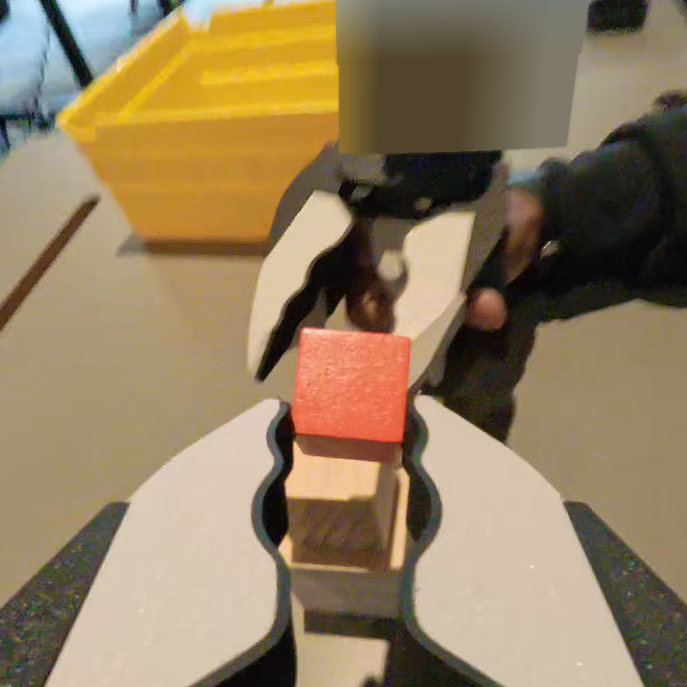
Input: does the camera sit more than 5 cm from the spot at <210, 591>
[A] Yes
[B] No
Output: A
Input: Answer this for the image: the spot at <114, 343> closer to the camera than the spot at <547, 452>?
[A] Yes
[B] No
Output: B
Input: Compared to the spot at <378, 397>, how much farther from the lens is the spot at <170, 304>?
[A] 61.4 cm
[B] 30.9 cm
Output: B
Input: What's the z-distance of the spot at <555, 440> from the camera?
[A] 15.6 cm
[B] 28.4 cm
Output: B
